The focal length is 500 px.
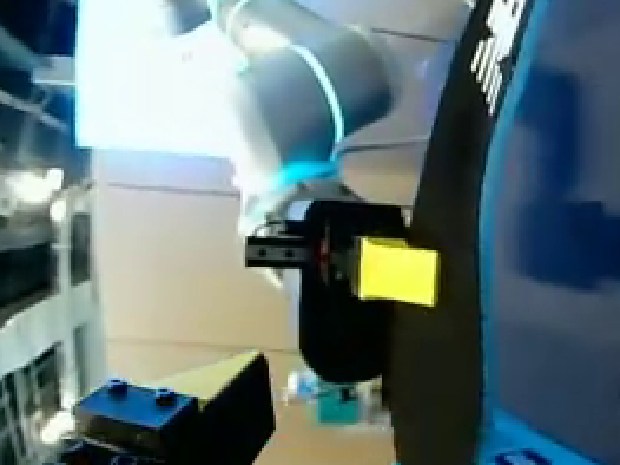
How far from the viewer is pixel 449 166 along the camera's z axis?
0.600 feet

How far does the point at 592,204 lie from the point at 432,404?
39.4 centimetres

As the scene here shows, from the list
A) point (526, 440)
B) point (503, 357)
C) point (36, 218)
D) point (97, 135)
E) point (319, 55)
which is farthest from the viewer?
point (36, 218)

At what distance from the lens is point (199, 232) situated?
227.1cm

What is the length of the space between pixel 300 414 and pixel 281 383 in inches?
8.14

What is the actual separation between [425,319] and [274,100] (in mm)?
285

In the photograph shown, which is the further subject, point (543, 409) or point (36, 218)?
point (36, 218)

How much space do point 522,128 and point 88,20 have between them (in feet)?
4.96

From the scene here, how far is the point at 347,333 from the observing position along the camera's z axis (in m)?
0.30

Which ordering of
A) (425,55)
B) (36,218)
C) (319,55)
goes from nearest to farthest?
(319,55) → (425,55) → (36,218)

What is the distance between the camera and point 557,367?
1.741 feet

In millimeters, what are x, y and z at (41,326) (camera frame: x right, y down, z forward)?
(-4083, 1456, 6578)

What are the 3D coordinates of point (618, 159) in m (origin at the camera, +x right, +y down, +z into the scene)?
(0.311, -0.071, 0.433)

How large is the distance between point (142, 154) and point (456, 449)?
2.19 meters

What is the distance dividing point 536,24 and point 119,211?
7.513 feet

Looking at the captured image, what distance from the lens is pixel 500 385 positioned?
26.29 inches

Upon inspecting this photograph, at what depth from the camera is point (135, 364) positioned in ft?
7.86

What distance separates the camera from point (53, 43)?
18.039ft

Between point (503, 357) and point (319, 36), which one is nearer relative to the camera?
point (319, 36)

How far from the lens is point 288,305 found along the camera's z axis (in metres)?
2.39

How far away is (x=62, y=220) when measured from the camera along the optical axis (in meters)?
6.38

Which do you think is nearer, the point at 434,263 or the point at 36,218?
the point at 434,263

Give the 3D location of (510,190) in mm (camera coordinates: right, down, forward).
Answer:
(282, -58, 663)
